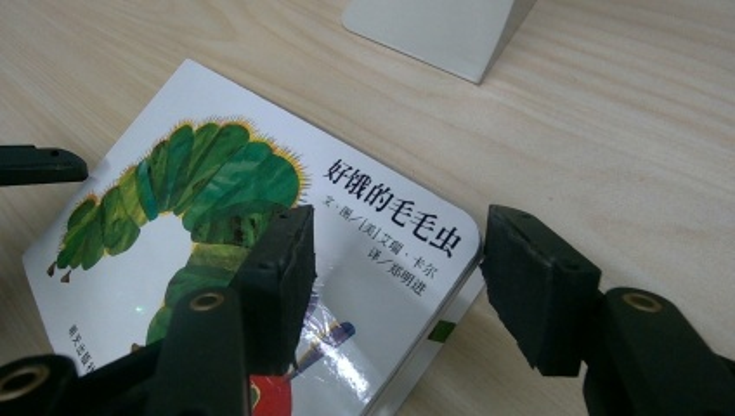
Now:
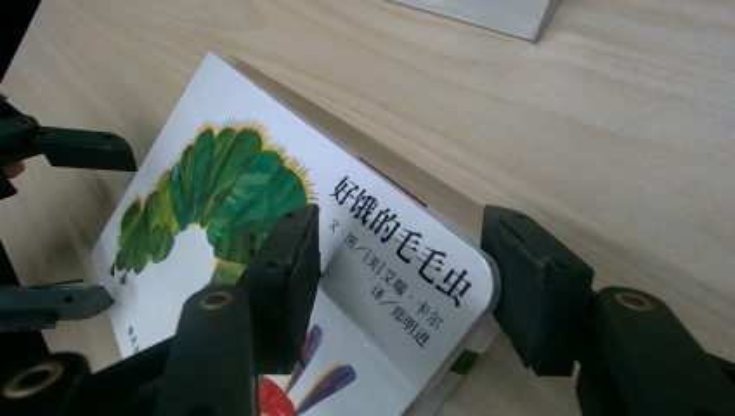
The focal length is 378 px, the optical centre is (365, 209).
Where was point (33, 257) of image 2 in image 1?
out of view
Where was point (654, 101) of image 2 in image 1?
[560, 137]
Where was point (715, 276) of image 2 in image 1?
[597, 260]
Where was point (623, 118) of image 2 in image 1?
[540, 147]
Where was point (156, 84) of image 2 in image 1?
[111, 78]
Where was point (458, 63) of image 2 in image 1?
[418, 93]
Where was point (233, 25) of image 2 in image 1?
[203, 33]
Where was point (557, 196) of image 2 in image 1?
[494, 202]
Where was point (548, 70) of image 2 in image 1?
[488, 106]
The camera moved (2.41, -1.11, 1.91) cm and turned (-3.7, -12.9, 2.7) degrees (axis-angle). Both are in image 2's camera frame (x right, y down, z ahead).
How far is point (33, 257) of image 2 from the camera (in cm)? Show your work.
Same point in image 1: out of view, so can't triangulate
Estimated depth ~ 25.3 cm
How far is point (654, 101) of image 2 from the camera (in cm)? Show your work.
Same point in image 1: (560, 137)
Lens distortion: small
Corrected for the turn = (560, 137) rotated by (3.7, 12.9, -2.7) degrees = (684, 84)
Disparity in x = 684 - 654 = 30 px
Pixels from centre = 684 - 365 = 319 px
Depth = (focal length * move right - pixels from centre * move ahead) / disparity = (378 * 2.41 - 319 * 1.91) / 30 = (910.98 - 609.29) / 30 = 301.69 / 30 = 10.1 cm
